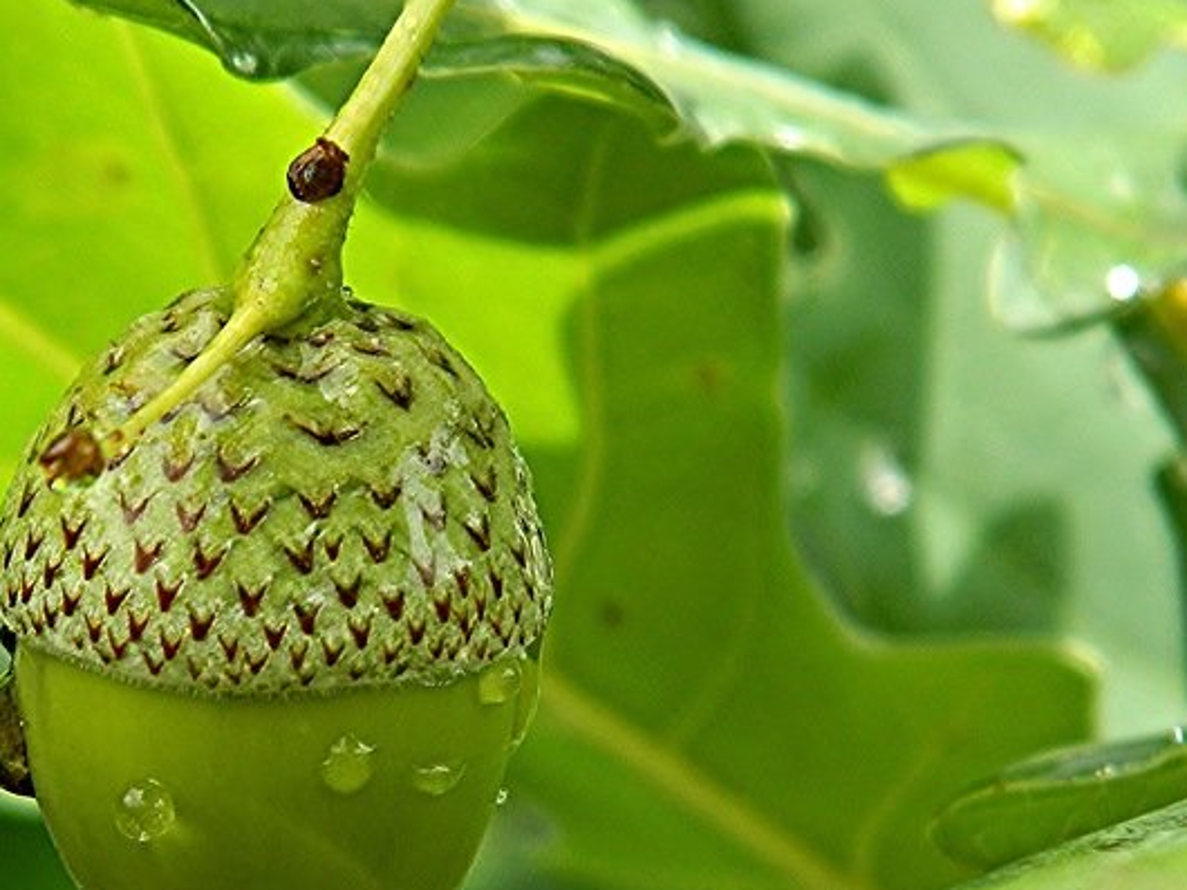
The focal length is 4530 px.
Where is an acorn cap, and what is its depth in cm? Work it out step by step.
Location: (278, 512)
Edge pixels: (1, 521), (534, 503)
Size in pixels = √((534 - 1)² + (521 - 503)²) = 533 px
Actual size ≈ 1.5 cm
Depth = focal length × actual size / size in pixels = 4530 × 1.5 / 533 = 12.7 cm
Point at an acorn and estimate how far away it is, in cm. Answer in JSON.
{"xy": [267, 644], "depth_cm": 12.9}
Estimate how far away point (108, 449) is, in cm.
13.0
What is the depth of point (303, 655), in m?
0.13
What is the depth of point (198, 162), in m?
0.17
